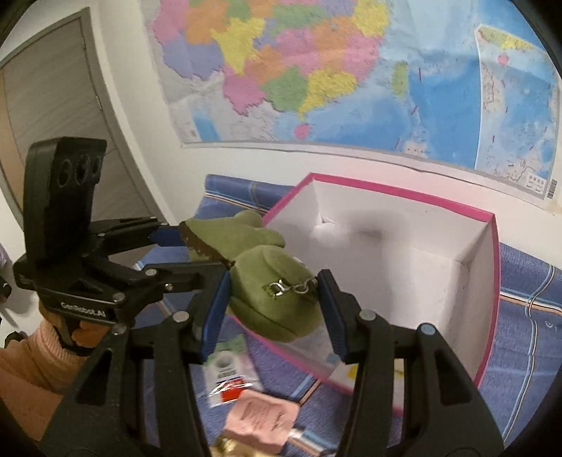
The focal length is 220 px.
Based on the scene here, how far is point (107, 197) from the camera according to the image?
1.063 meters

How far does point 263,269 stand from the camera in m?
0.113

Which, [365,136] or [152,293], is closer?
[152,293]

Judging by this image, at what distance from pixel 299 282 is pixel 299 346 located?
168mm

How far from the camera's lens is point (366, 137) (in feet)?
0.883

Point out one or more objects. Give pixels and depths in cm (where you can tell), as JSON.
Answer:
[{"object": "door", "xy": [53, 91]}, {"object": "metal clasp", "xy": [277, 288], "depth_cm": 10.4}]

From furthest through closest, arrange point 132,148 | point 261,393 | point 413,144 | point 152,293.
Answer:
point 132,148 → point 413,144 → point 261,393 → point 152,293

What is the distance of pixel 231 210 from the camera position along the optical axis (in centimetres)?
53.8

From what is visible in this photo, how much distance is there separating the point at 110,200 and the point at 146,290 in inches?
54.63

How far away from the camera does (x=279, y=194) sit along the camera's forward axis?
17.40 inches

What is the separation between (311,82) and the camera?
0.878 feet

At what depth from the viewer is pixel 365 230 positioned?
339 mm

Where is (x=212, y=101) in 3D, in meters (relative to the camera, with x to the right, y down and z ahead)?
(-0.141, -0.279, 0.436)

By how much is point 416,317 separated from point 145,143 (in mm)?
1287

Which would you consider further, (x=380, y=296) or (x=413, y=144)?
(x=380, y=296)

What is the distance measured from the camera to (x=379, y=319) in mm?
72

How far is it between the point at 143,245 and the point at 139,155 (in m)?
1.317

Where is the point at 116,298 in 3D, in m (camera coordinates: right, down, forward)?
(-0.075, 0.037, 0.079)
